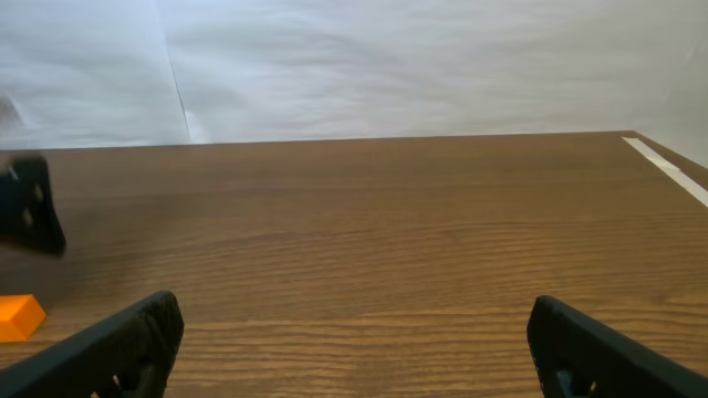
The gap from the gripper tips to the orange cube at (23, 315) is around 333 mm.
